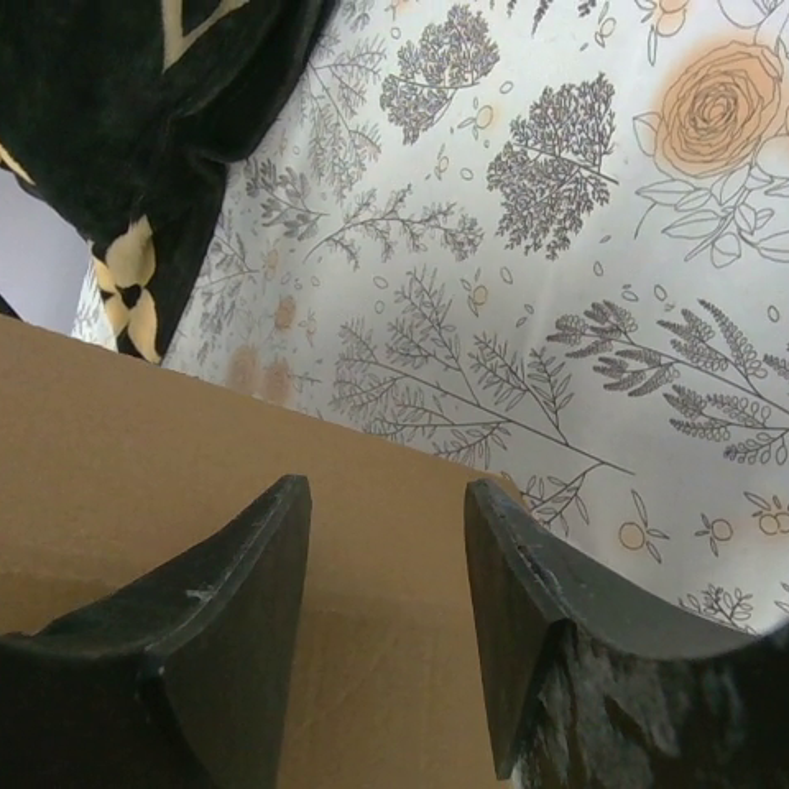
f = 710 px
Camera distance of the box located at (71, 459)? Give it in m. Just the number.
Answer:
0.143
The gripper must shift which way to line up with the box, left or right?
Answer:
left
